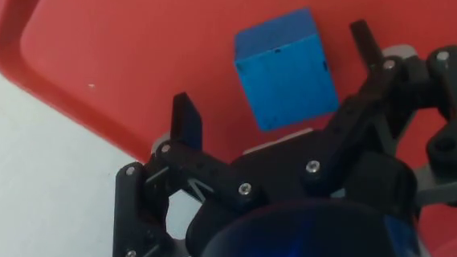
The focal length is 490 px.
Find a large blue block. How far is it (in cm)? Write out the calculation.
Location: (281, 64)
Edges: (241, 83), (325, 58)
Apparent size = sqrt((325 - 241)^2 + (83 - 58)^2) = 88 px
Physical size: about 4.3 cm
Depth = focal length * physical size / apparent size = 490 * 4.3 / 88 = 23.9 cm
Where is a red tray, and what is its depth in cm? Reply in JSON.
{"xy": [108, 23], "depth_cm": 32.5}
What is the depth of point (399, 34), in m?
0.310
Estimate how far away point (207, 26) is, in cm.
31.9
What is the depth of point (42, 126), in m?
0.375
